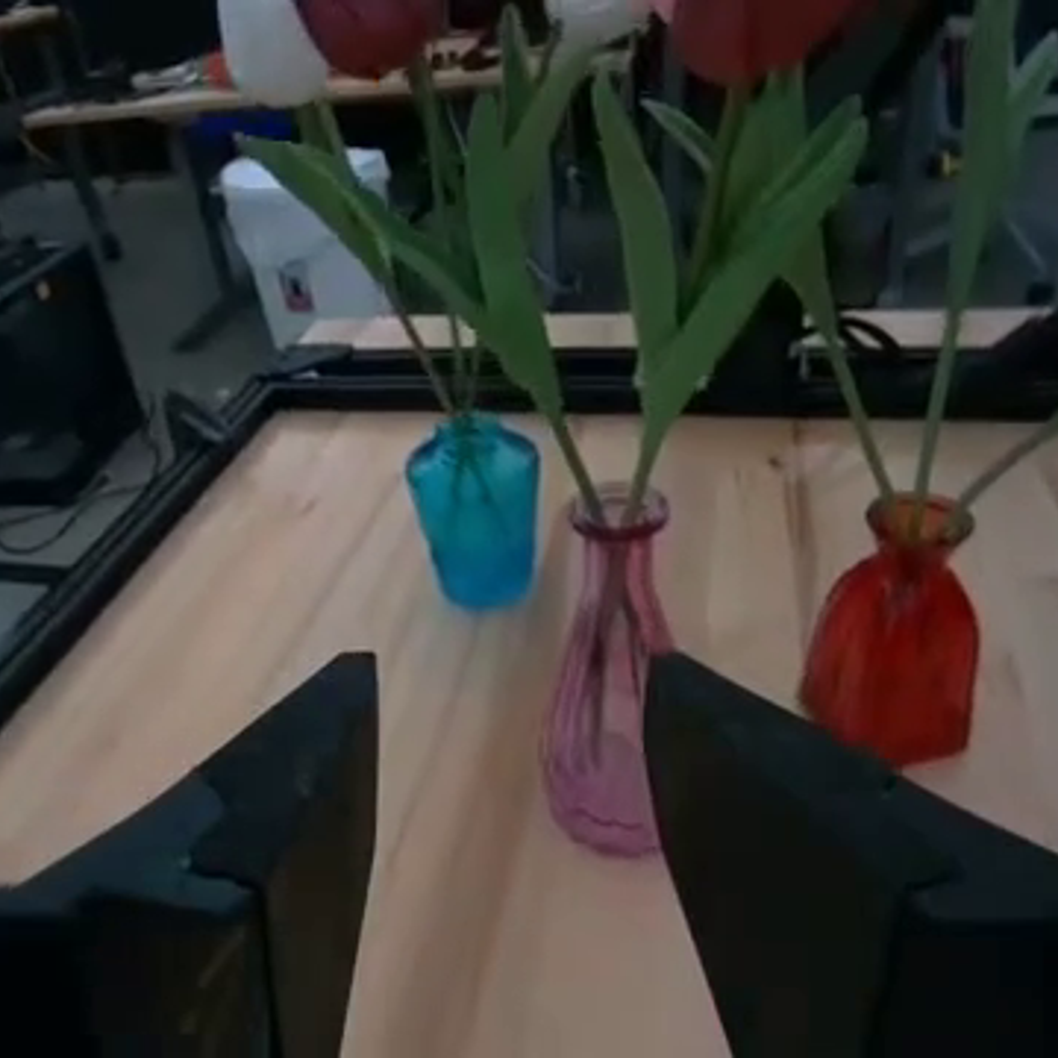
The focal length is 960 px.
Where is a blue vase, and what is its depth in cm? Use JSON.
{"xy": [474, 465], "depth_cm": 48.3}
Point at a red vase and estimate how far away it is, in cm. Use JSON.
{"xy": [886, 692], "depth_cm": 37.0}
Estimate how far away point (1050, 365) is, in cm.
60.5
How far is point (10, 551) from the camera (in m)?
2.26
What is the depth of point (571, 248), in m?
3.38
